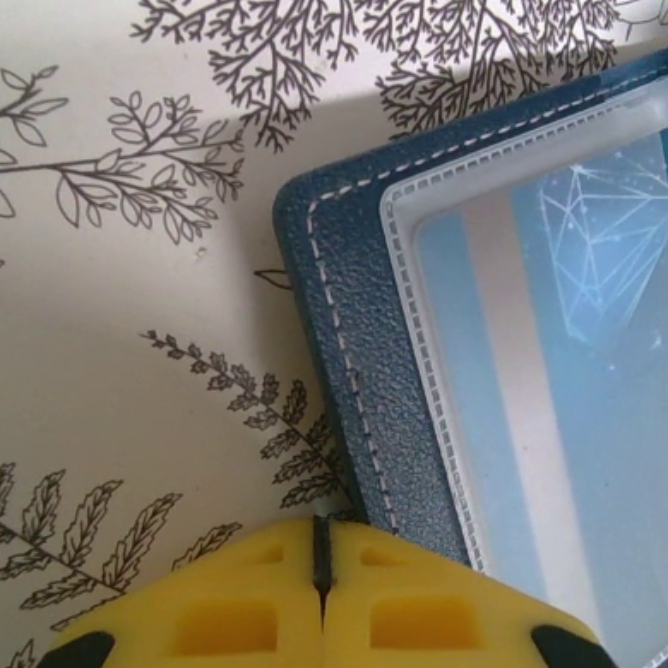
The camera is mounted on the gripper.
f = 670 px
<question>In the camera's picture, would you move the gripper up or down to point at the blue credit card at pixel (595, 396)?</question>
<answer>Up</answer>
<question>Is the gripper going to be short of the blue credit card at pixel (595, 396) even after moving 1.3 inches in the direction it points? (yes/no)</question>
<answer>No</answer>
<question>Gripper needs to go left or right to reach the blue credit card at pixel (595, 396)?</question>
<answer>Right</answer>
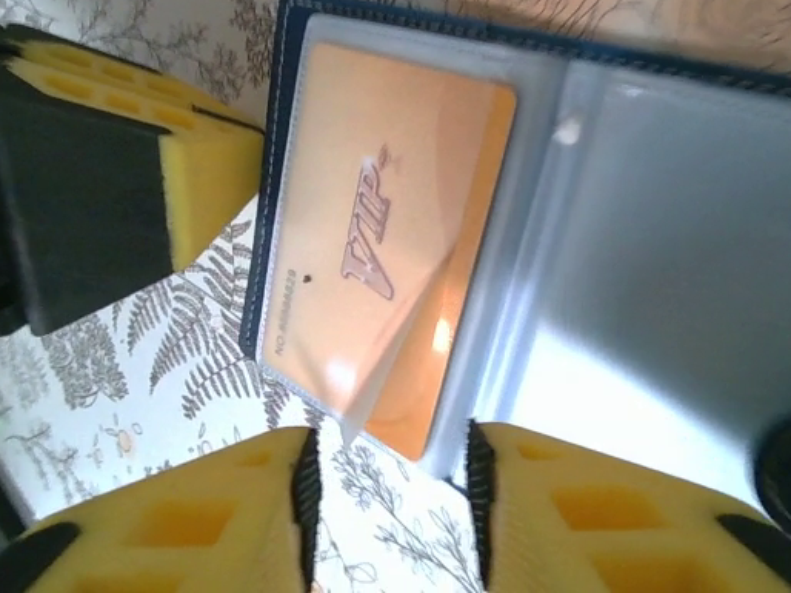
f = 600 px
<question>In the camera's picture, would you move the gripper up or down to point at the orange card?</question>
<answer>Up</answer>
<question>Is the gripper going to be short of the orange card even after moving 0.9 inches in the direction it points? (yes/no)</question>
<answer>Yes</answer>
